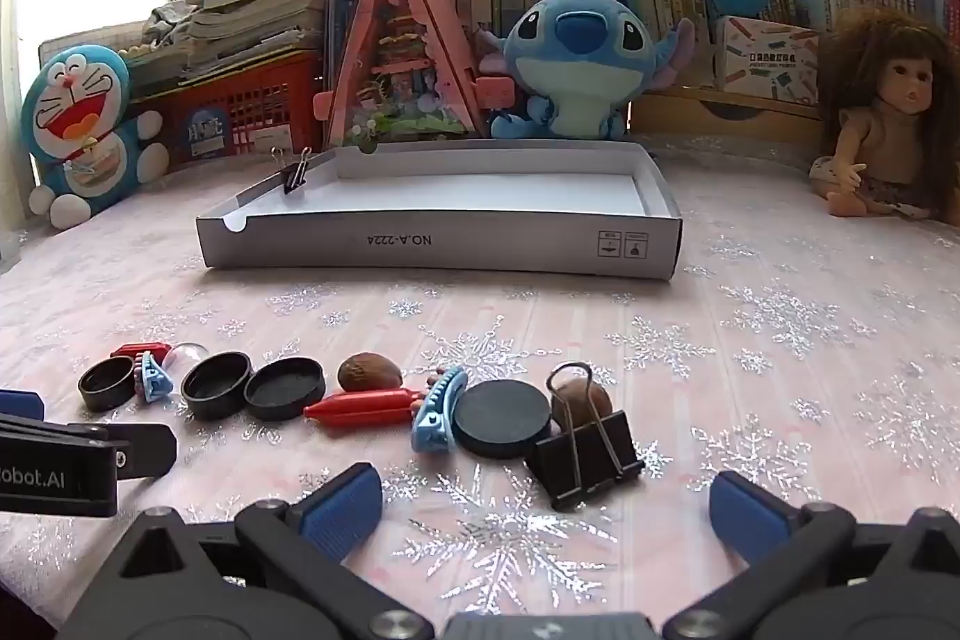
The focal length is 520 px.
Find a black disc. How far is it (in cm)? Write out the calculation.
Location: (500, 418)
Endpoints: (452, 419), (550, 419)
Size in pixels = 550 − 452 = 98 px
Real size ≈ 3.3 cm
Depth = focal length × real size / size in pixels = 520 × 3.3 / 98 = 17.5 cm
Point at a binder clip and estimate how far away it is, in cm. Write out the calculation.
Location: (577, 465)
Endpoints: (526, 455), (620, 411)
Size in pixels = √((620 − 526)² + (455 − 411)²) = 104 px
Real size ≈ 3.3 cm
Depth = focal length × real size / size in pixels = 520 × 3.3 / 104 = 16.5 cm
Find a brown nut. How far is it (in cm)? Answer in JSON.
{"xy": [365, 371], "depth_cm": 18.1}
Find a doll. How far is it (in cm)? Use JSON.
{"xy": [890, 82], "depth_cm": 38.8}
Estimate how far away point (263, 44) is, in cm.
47.4
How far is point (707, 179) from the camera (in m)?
0.48
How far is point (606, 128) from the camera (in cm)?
45.9
